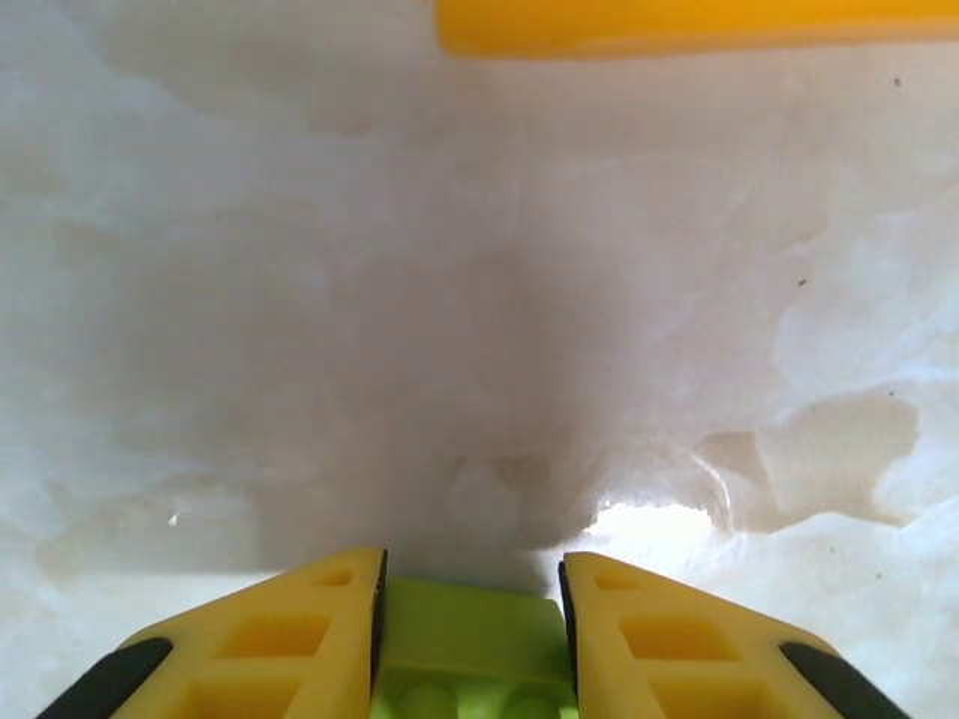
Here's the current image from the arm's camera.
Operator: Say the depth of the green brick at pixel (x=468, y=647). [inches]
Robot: Around 3.2 inches
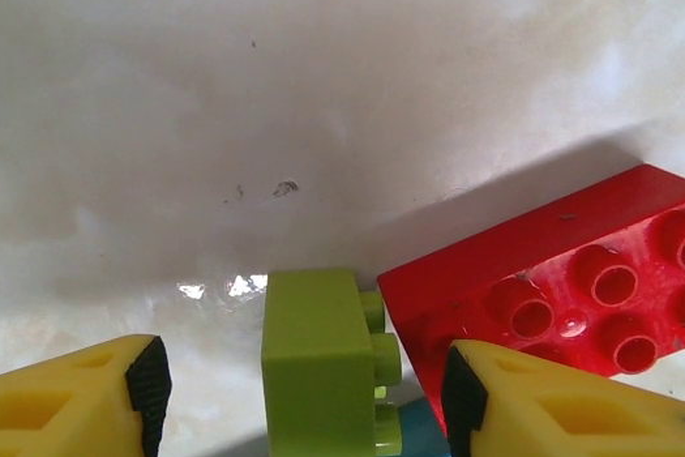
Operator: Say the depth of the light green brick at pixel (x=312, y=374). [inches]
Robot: Around 3.4 inches
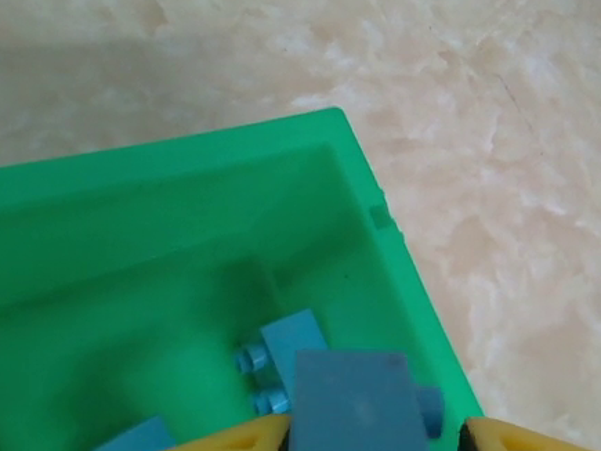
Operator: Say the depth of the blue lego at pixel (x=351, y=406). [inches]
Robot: Around 3.3 inches
